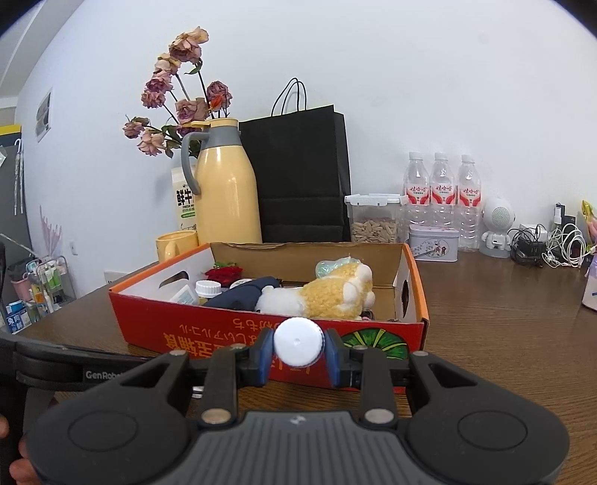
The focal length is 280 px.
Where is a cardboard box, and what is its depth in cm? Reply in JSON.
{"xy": [150, 324], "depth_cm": 25.8}
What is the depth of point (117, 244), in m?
1.087
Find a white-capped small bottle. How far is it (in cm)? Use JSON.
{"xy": [442, 187], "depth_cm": 54.8}
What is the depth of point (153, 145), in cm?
57.1
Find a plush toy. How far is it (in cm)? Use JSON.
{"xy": [338, 295], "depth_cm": 24.1}
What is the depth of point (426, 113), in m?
0.540
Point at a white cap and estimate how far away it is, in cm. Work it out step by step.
Pixel: (297, 337)
Endpoints: (298, 317), (298, 367)
Size in the image = 367 - 317 = 50 px
Physical size ~ 2.5 cm
Depth = focal length * physical size / size in the image = 280 * 2.5 / 50 = 14.0 cm
